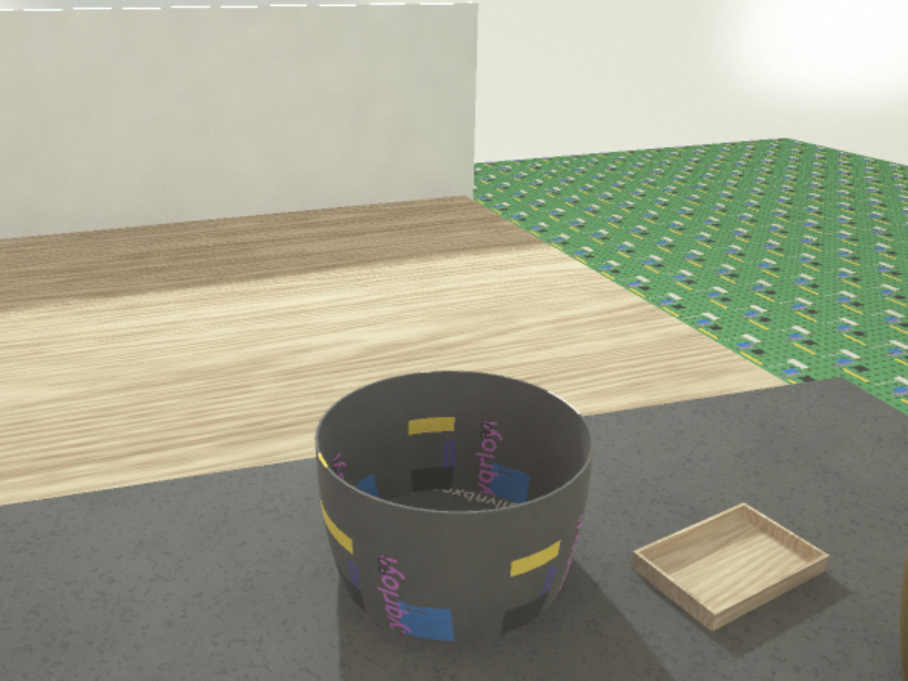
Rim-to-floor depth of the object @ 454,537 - 70 millimeters
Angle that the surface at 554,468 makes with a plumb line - 6°
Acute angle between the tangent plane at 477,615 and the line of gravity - 10°
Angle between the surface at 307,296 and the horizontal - 0°
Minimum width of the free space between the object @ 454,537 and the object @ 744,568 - 30 millimeters
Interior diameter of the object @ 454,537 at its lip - 125 millimeters
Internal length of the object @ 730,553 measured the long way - 76 millimeters
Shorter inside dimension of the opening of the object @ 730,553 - 47 millimeters
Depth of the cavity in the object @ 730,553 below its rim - 8 millimeters
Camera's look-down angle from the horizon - 24°
